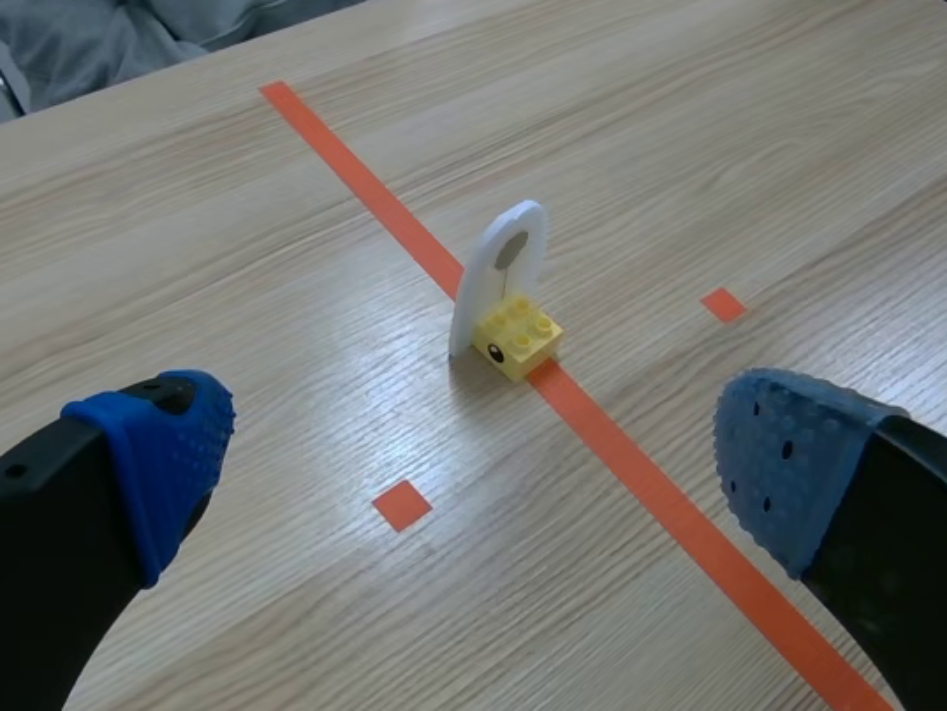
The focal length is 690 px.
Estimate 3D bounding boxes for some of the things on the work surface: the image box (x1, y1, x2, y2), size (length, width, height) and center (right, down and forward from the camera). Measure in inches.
white plastic piece: [449, 201, 547, 357], [2.4, 0.6, 3.2], [0.4, -1.3, 13.5] in
yellow toy block: [472, 296, 563, 382], [1.3, 1.3, 0.9], [0.9, -0.3, 14.2] in

